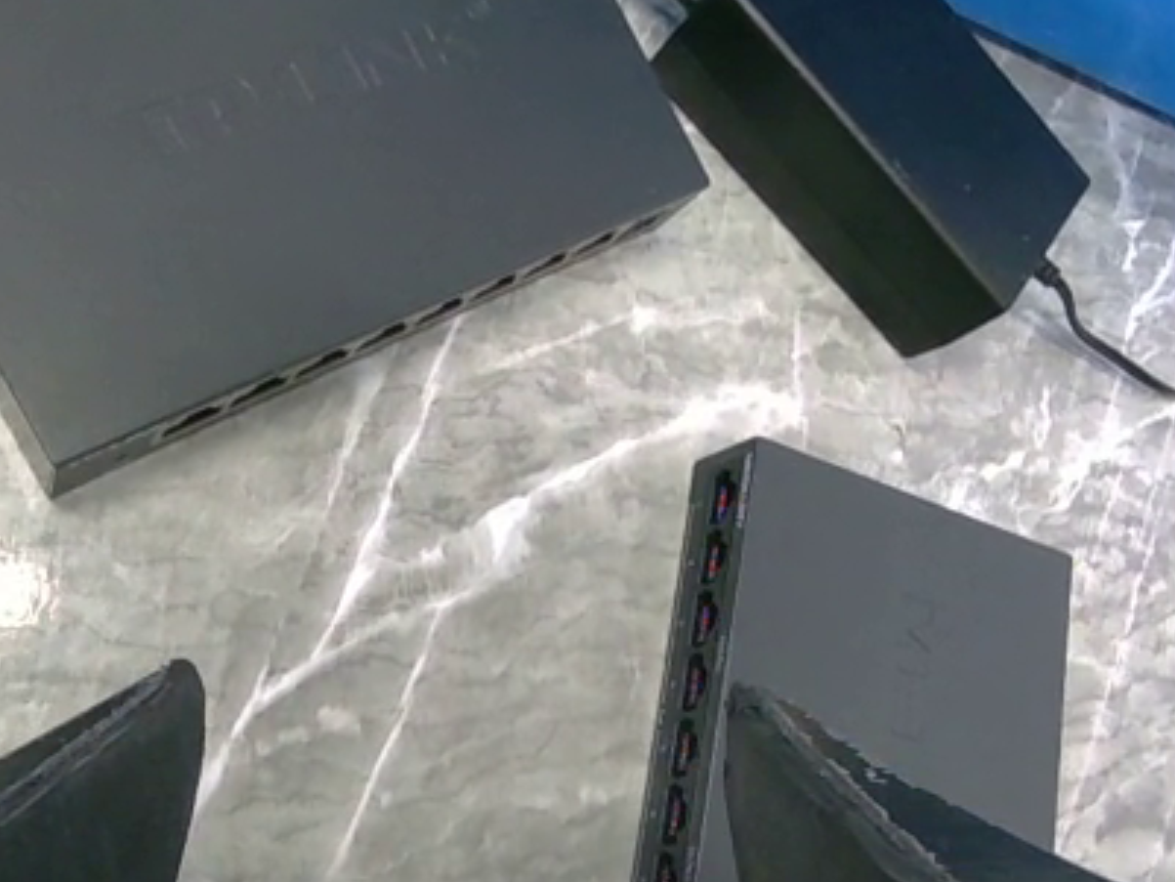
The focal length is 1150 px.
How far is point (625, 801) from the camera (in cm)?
25.6
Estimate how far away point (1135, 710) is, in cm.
32.6
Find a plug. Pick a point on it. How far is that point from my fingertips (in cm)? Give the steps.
Where the fingertips would meet: pixel (460, 703), depth ≈ 14.9 cm
Plug: pixel (824, 68), depth ≈ 26.7 cm
Ahead = object depth − fingertip depth = 26.7 − 14.9 = 11.8 cm
Right of the fingertips ≈ 8.1 cm
Down from the fingertips ≈ -13.4 cm
Straight-line distance = √(ahead² + right² + down²) = √(11.8² + 8.1² + (-13.4)²) = 19.6 cm
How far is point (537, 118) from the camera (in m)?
0.245
